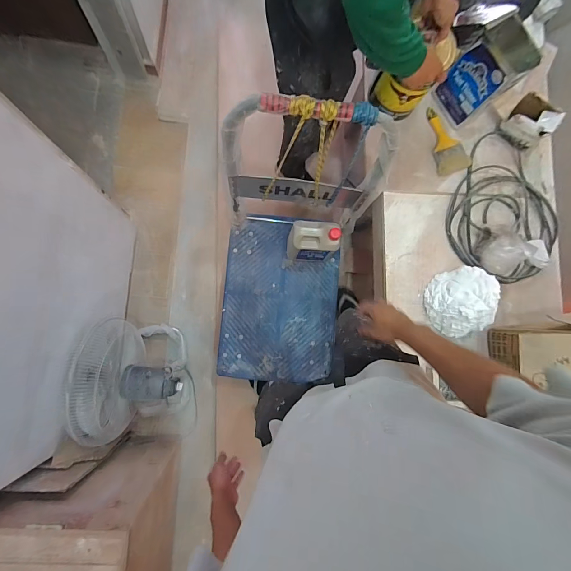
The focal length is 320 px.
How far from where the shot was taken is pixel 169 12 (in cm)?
154.1

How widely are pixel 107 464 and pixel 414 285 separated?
113.5cm

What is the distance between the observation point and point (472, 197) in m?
1.108

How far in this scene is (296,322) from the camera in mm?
1339

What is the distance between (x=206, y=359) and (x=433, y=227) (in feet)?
3.470

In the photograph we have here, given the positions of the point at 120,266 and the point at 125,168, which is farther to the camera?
the point at 125,168

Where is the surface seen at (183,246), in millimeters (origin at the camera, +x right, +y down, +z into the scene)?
(-485, -176, 1497)

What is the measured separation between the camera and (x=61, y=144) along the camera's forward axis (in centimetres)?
142.0

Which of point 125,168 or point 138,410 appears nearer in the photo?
point 138,410

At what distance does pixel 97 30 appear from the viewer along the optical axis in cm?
131.3

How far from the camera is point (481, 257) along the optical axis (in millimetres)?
1065

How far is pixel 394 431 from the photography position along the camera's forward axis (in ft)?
0.998

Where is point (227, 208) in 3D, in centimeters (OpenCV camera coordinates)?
(-28.1, -35.2, 152.2)

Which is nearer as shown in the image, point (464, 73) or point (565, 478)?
point (565, 478)

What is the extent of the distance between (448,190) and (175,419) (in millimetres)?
1351

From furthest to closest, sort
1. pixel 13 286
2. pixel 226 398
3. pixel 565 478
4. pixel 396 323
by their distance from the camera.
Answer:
pixel 226 398, pixel 13 286, pixel 396 323, pixel 565 478

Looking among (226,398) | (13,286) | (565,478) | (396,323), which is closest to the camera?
(565,478)

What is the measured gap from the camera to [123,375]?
3.385 feet

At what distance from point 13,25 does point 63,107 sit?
0.360 meters

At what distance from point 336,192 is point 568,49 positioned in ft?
3.404

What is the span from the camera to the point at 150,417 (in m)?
1.296

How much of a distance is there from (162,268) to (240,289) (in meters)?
0.423

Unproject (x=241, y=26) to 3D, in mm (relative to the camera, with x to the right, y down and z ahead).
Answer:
(-207, -1155, 1507)
